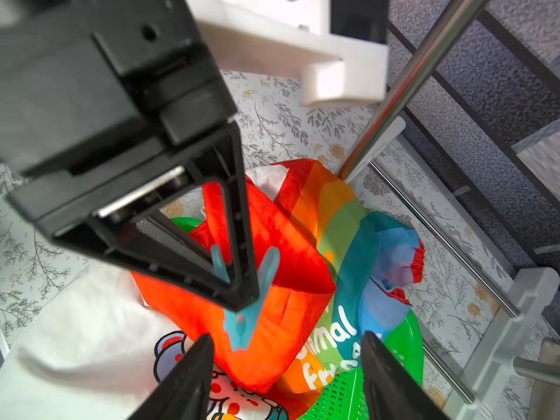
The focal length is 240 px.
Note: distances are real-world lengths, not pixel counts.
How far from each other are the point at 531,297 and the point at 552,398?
0.137 metres

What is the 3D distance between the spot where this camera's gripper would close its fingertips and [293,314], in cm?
13.8

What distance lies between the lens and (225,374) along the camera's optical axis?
0.942 feet

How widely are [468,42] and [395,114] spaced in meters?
0.254

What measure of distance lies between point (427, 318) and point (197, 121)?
472 millimetres

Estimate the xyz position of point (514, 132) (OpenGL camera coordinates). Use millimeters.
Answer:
(376, 115, -370)

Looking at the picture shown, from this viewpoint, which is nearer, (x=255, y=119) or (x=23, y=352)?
(x=23, y=352)

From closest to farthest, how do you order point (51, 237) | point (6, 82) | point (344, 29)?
point (6, 82) < point (51, 237) < point (344, 29)

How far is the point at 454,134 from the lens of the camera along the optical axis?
0.445 metres

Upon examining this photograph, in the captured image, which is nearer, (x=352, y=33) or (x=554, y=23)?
(x=352, y=33)

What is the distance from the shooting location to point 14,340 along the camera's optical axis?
319mm

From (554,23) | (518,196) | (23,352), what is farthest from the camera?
(518,196)

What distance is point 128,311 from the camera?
0.245 metres

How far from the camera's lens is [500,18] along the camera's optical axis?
1.059 ft

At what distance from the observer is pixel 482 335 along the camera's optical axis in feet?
1.302

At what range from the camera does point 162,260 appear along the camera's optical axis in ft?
0.294

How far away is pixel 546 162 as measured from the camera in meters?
0.355

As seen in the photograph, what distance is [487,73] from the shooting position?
36.3 cm

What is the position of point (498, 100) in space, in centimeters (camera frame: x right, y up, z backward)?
(34.7, 16.3, -36.8)

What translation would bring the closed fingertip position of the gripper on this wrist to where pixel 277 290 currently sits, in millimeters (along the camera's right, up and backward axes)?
(-5, -19, -124)

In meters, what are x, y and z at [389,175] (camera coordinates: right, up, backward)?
(0.219, 0.065, -0.469)

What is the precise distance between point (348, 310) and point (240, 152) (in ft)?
0.791

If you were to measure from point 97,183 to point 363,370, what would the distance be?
9.4 cm

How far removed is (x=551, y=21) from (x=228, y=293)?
0.480 m

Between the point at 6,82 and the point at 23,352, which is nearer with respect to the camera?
the point at 6,82

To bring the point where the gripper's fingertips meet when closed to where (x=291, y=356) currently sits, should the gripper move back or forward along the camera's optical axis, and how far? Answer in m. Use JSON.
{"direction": "forward", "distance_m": 0.152}

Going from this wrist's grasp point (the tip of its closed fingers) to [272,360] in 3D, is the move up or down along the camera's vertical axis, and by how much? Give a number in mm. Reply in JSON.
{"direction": "down", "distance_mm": 99}
